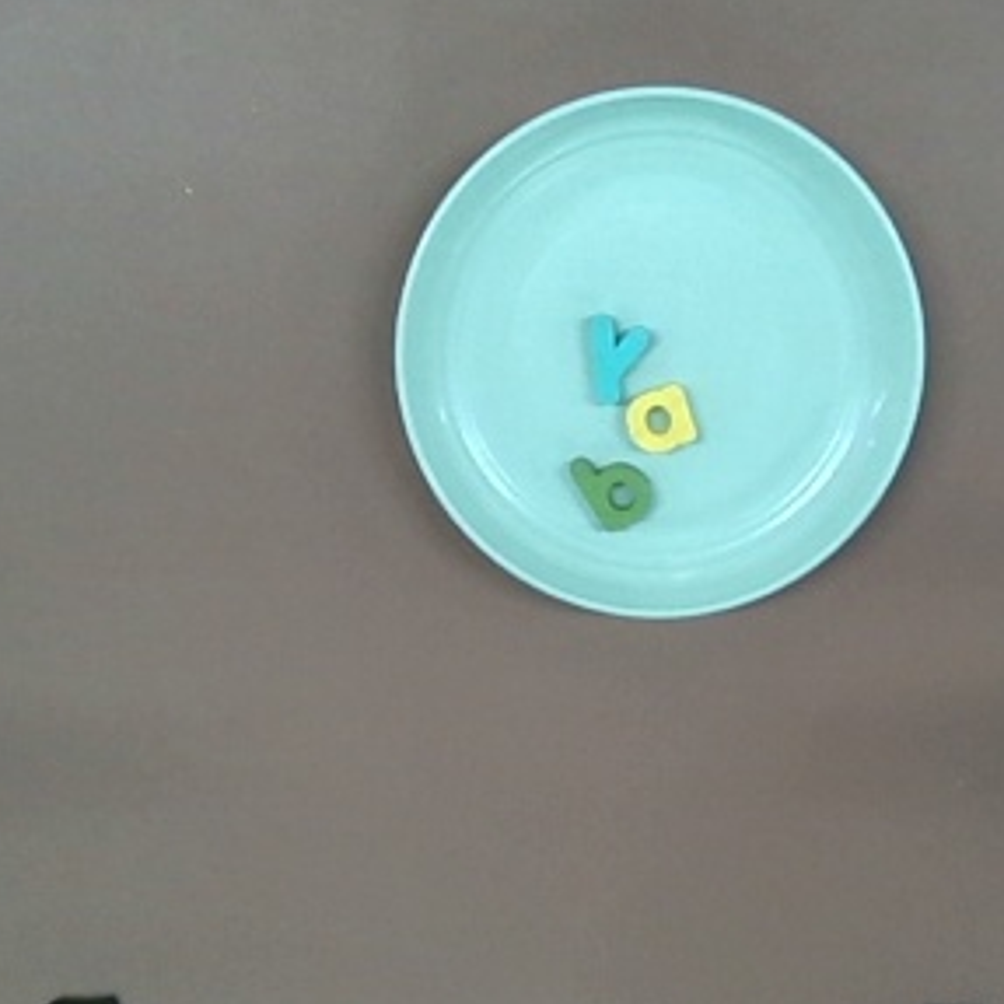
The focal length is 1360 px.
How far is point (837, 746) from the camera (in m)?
0.568
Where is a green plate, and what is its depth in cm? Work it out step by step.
Pixel: (680, 215)
Edges: (659, 89), (659, 617)
Apparent size = 617 - 89 = 528 px
True size ~ 19.9 cm
Depth = focal length * true size / apparent size = 1360 * 19.9 / 528 = 51.3 cm
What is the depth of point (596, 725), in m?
0.568
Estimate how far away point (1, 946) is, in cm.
59.7
